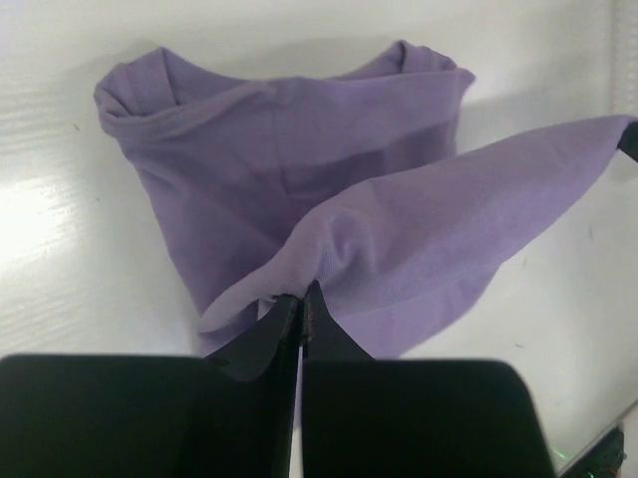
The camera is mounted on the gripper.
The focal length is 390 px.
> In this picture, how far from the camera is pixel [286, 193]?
roughly 25.0cm
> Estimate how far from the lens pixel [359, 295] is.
roughly 16.4cm
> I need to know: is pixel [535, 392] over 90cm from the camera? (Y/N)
N
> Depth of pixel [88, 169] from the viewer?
roughly 20.4cm
